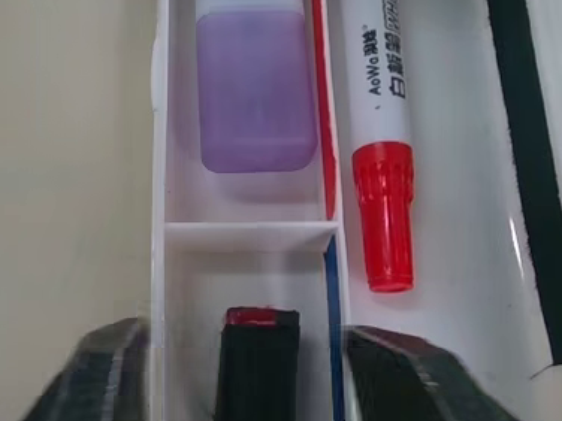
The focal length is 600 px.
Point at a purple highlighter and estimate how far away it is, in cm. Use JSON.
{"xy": [256, 60], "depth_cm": 13.0}
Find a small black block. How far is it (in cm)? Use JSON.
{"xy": [256, 385], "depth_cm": 11.5}
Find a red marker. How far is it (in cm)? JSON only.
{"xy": [375, 144], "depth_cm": 12.8}
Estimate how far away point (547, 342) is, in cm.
12.8
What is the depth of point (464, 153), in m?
0.141
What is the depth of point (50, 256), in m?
0.135
